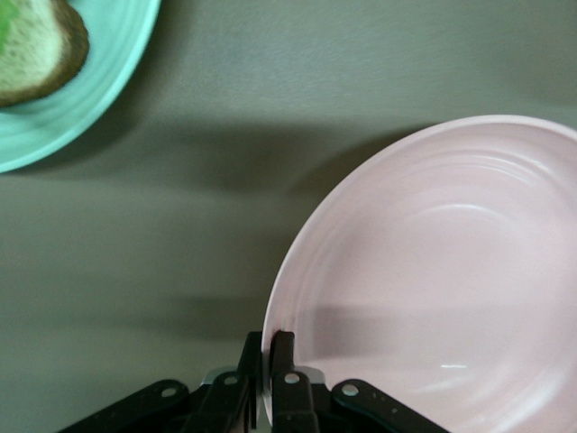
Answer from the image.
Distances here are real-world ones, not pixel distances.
Checking: how far is the spot at (560, 32) from the spot at (375, 331)?
Approximately 161 mm
How far does the pink plate located at (434, 271) lie from the point of view of this shot?
Approximately 176 mm
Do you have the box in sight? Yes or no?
No
